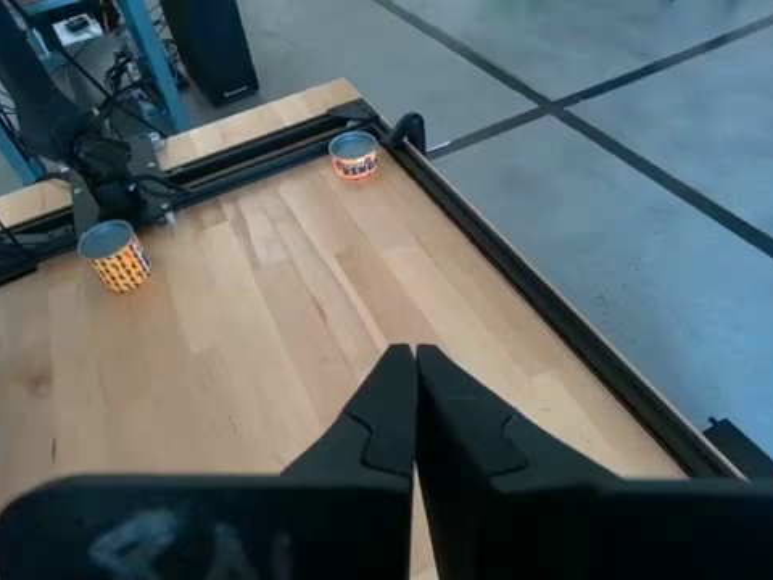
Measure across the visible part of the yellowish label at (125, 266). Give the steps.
True size: about 5.6 cm
Endpoints: (101, 280), (145, 256)
Size in pixels = sqrt((145 - 101)^2 + (280 - 256)^2) = 50 px
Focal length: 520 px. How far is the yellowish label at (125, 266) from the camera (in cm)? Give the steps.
Distance = focal length * true size / size in pixels = 520 * 5.6 / 50 = 58.2 cm
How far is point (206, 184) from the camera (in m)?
0.72
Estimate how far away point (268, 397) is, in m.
0.50
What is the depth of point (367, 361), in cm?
51.6
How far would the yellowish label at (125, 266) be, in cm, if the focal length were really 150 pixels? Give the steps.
Distance = focal length * true size / size in pixels = 150 * 5.6 / 50 = 16.8 cm
